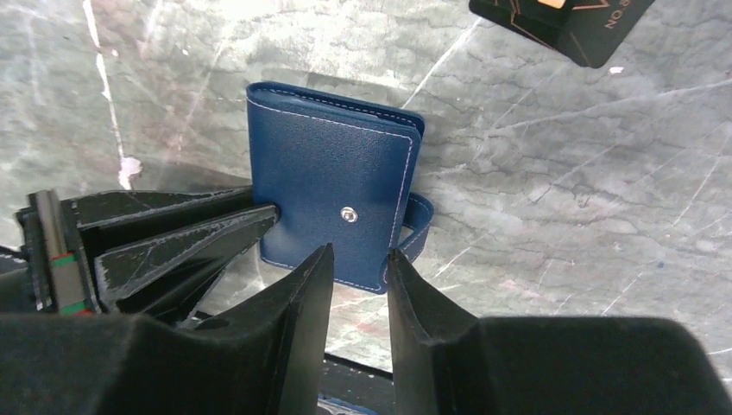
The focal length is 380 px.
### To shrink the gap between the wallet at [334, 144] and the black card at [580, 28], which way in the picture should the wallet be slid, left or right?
Right.

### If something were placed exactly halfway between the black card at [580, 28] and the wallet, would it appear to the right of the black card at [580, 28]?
No.

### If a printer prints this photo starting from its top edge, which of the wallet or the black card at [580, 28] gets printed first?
The black card.

